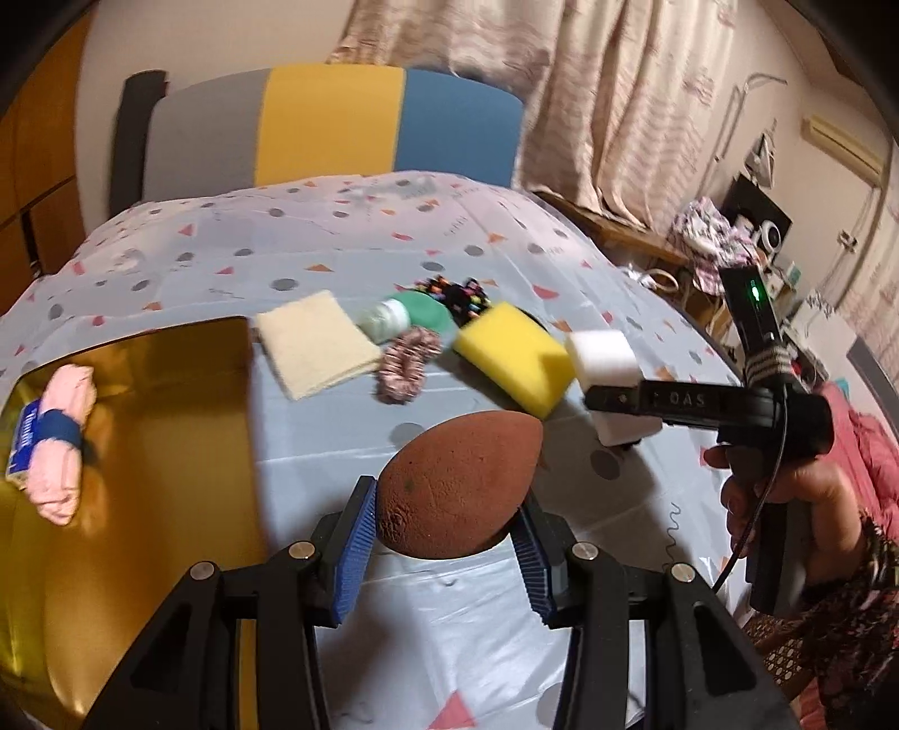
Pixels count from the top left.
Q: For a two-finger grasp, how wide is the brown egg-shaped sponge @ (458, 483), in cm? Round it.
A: 5 cm.
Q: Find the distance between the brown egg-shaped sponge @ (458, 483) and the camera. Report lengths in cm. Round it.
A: 10 cm.
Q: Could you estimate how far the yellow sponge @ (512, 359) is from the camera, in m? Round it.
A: 0.28 m.
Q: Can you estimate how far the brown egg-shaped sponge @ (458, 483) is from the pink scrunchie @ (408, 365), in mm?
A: 193 mm.
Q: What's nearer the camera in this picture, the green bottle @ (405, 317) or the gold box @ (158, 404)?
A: The gold box.
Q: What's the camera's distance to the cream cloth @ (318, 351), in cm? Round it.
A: 27 cm.
